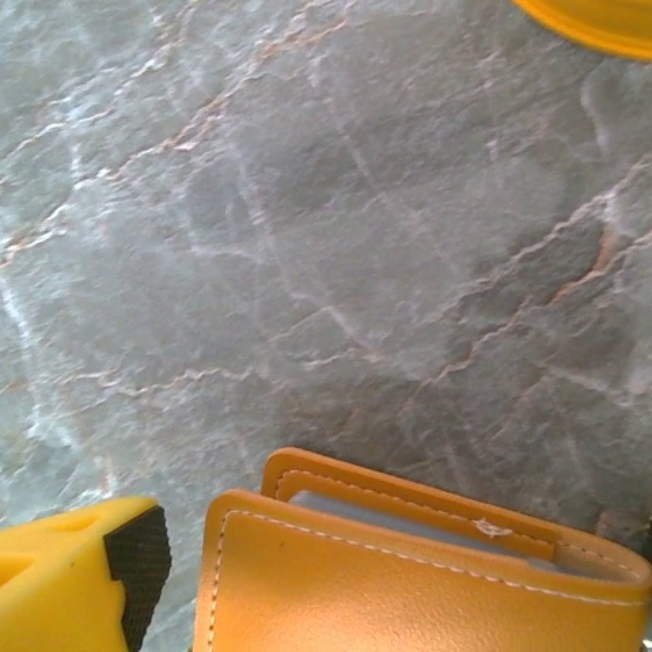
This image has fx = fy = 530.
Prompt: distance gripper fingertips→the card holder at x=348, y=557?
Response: 15mm in a straight line.

